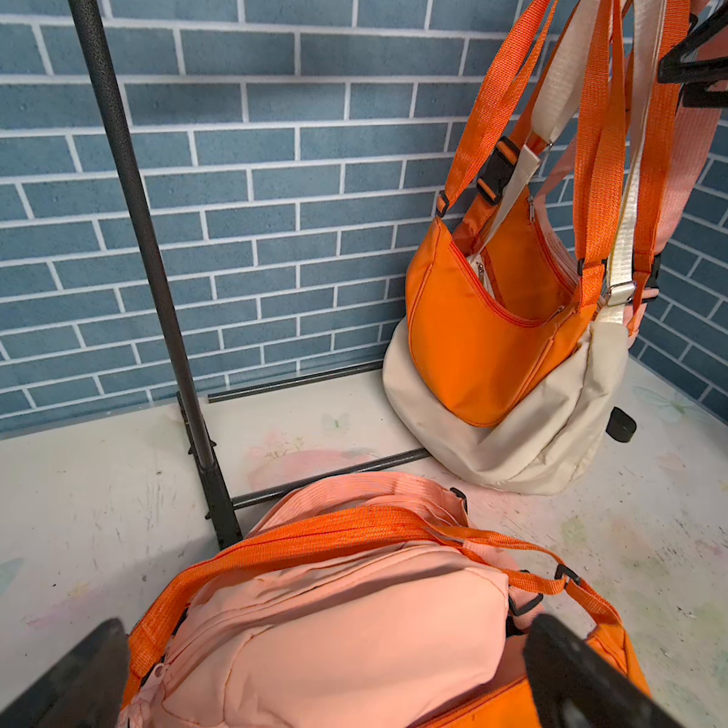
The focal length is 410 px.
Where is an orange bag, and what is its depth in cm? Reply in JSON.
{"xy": [499, 322], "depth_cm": 49.7}
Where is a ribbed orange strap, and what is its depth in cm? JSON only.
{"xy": [507, 77], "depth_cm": 40.2}
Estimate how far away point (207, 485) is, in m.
0.499
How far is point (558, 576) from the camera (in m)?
0.306
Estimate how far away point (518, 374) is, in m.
0.485
